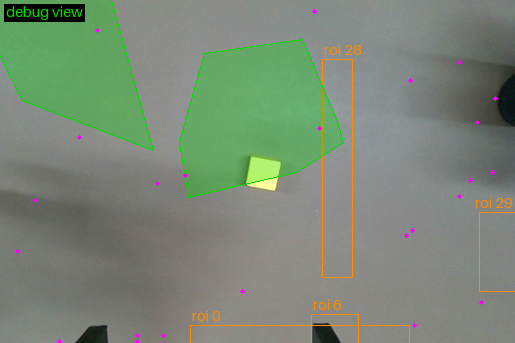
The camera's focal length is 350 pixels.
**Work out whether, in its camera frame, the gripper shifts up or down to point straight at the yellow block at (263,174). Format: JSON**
{"estimate": "up"}

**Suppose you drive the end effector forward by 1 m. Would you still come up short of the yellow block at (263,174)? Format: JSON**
{"estimate": false}

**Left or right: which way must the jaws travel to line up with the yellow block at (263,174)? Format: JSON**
{"estimate": "right"}

